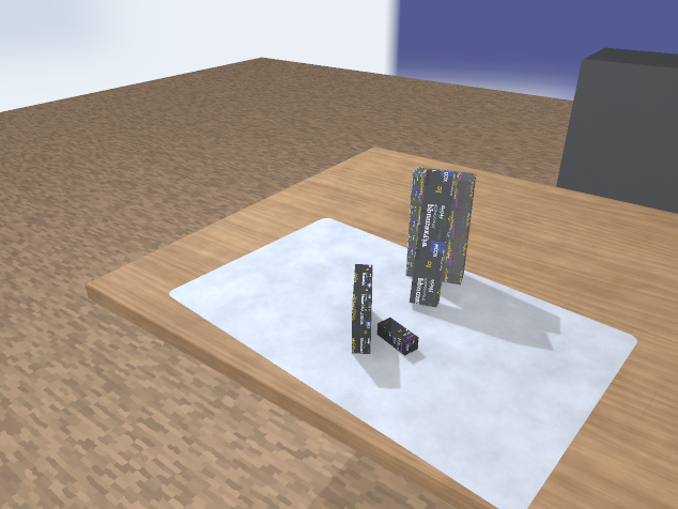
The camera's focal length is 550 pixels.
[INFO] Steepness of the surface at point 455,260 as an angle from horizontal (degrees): 90 deg
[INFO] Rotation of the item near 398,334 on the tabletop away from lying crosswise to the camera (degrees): 53 deg
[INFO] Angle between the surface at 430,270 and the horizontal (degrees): 71 deg
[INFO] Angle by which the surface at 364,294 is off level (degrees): 0 deg
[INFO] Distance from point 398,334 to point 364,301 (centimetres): 7.6 centimetres
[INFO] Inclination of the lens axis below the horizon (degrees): 29 deg
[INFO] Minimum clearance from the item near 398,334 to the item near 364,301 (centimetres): 0.9 centimetres
